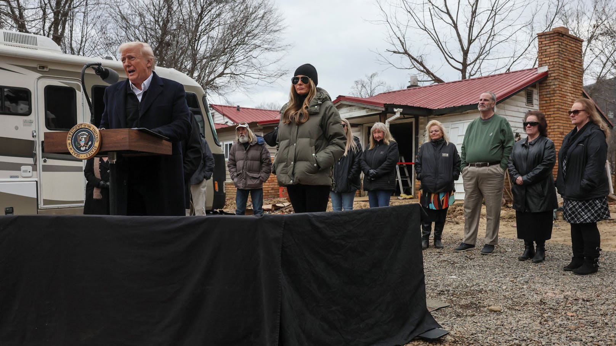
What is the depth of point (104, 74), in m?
3.42
